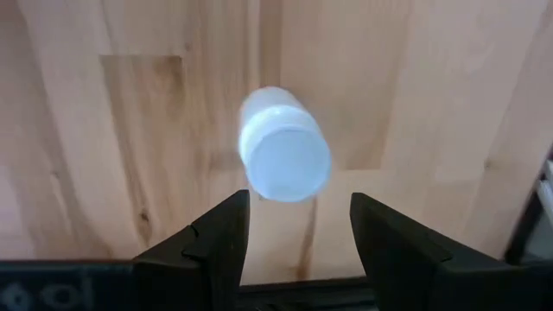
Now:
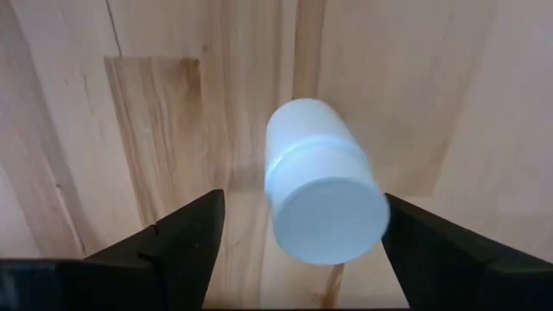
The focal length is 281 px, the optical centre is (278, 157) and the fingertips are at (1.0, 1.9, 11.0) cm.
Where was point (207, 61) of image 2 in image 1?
[189, 58]
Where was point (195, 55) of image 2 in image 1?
[179, 53]
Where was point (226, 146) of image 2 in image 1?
[206, 130]
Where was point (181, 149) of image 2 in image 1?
[168, 136]
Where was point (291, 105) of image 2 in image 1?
[259, 92]
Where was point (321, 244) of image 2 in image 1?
[286, 187]
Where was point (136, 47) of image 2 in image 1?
[128, 45]
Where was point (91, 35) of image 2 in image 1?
[88, 37]
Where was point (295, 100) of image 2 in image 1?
[262, 88]
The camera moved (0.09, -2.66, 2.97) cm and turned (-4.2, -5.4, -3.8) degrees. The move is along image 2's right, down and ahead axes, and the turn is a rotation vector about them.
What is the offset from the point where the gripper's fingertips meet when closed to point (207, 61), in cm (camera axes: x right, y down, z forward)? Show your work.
In image 1: (189, 58)
Lens distortion: small
Corrected for the turn = (189, 58) rotated by (4.2, 5.4, 3.8) degrees = (223, 32)
Disparity in y = 32 - 61 = -29 px
Pixels from centre = 32 - 157 = -125 px
Depth = (focal length * move down - pixels from centre * move ahead) / disparity = (281 * (-2.66) - (-125) * 2.97) / (-29) = (-747.46 - (-371.25)) / (-29) = -376.21 / (-29) = 13.0 cm
Right of the camera = (x - centre x) * depth / focal length = (207 - 278) * 13.0 / 281 = -3.3 cm
Down from the camera = (y - centre y) * depth / focal length = (61 - 157) * 13.0 / 281 = -4.4 cm
Offset = (right, down, depth) - fingertips = (-3.3, -4.4, 13.0) - (1.0, 1.9, 11.0) = (-4.3, -6.3, 2.0) cm
Would the fingertips close on that exact spot? no
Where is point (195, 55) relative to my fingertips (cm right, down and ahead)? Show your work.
In image 1: (179, 53)
Lens distortion: small
Corrected for the turn = (179, 53) rotated by (4.2, 5.4, 3.8) degrees = (213, 27)
Disparity in y = 27 - 55 = -28 px
Pixels from centre = 27 - 157 = -130 px
Depth = (focal length * move down - pixels from centre * move ahead) / disparity = (281 * (-2.66) - (-130) * 2.97) / (-28) = (-747.46 - (-386.1)) / (-28) = -361.36 / (-28) = 12.9 cm
Right of the camera = (x - centre x) * depth / focal length = (195 - 278) * 12.9 / 281 = -3.8 cm
Down from the camera = (y - centre y) * depth / focal length = (55 - 157) * 12.9 / 281 = -4.7 cm
Offset = (right, down, depth) - fingertips = (-3.8, -4.7, 12.9) - (1.0, 1.9, 11.0) = (-4.8, -6.6, 1.9) cm
Would the fingertips close on that exact spot? no
